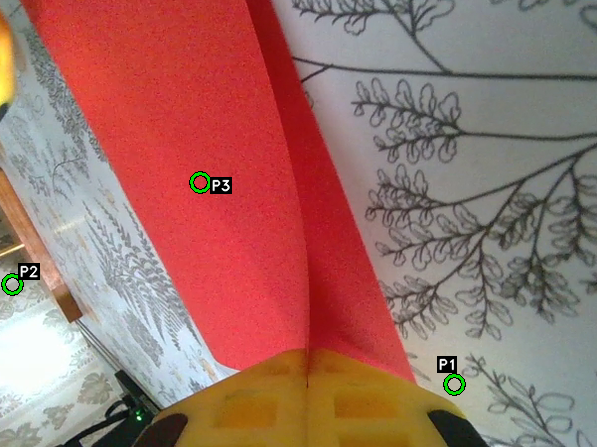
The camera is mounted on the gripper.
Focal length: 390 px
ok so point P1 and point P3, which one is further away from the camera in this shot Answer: Point P3
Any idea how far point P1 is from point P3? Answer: Around 0.082 m
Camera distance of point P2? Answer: Around 0.593 m
